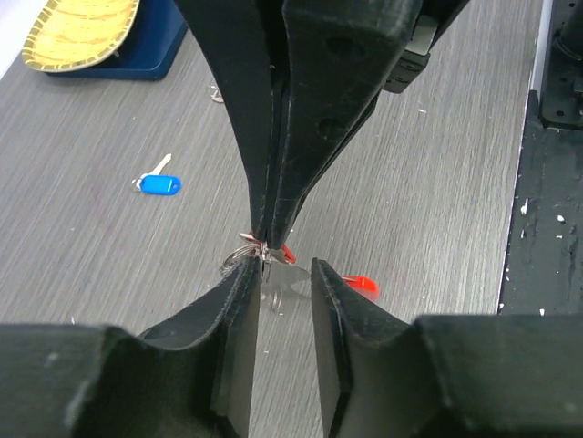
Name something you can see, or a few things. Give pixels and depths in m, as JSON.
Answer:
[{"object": "key", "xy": [159, 184], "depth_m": 0.396}, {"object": "matt wood-grain table", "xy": [91, 274], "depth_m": 0.376}]

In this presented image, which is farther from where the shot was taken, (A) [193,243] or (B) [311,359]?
(A) [193,243]

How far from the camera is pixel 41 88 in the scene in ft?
1.654

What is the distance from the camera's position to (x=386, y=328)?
0.075 m

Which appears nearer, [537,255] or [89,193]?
[537,255]

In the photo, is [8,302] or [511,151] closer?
[511,151]

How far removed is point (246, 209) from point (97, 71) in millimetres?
305

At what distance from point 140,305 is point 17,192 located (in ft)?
0.795

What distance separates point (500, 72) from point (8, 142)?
610 millimetres

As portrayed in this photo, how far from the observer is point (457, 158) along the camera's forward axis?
0.344 metres

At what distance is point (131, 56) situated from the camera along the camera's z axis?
483 millimetres

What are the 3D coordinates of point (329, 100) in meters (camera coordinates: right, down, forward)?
(0.009, -0.030, 0.089)

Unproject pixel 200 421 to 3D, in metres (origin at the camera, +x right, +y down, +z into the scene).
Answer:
(-0.016, 0.035, 0.062)

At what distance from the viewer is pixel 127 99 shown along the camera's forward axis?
0.461 metres

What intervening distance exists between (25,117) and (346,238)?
1.551 feet

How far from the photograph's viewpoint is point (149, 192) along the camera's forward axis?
39.6 centimetres

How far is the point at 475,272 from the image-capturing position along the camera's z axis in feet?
0.991

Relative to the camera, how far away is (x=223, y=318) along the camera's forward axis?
84 mm
